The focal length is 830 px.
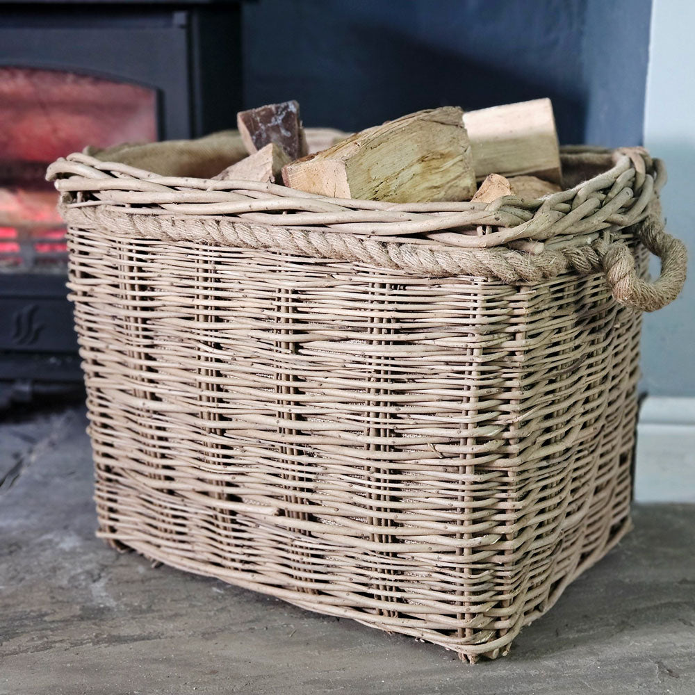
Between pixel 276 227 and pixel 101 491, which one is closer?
pixel 276 227

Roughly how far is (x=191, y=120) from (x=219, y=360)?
665 millimetres

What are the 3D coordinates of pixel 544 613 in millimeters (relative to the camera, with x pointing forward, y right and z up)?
(967, 229, -309)

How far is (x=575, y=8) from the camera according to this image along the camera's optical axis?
63.0 inches

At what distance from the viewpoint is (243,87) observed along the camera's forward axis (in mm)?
1701

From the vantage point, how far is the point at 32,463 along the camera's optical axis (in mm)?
1422

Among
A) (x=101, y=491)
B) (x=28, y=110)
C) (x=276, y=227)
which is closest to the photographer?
(x=276, y=227)

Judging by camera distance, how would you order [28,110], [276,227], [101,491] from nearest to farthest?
[276,227]
[101,491]
[28,110]

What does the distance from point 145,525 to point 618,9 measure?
107cm

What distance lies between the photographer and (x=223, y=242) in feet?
2.89

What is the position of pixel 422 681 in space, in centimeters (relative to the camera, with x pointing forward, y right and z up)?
(86, 8, -34)

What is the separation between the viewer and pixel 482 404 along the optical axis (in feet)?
2.63

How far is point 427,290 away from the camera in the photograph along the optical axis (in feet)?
2.61

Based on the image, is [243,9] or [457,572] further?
[243,9]

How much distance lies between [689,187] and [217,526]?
82 cm

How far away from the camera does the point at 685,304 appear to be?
1.24 meters

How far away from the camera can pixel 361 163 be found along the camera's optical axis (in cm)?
86

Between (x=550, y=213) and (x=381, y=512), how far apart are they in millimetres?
347

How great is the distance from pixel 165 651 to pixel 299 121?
2.17ft

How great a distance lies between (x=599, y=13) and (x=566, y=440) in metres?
0.93

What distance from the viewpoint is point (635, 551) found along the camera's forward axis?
1.13 metres

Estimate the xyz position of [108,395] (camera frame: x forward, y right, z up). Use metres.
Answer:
(1.05, -0.30, -0.06)
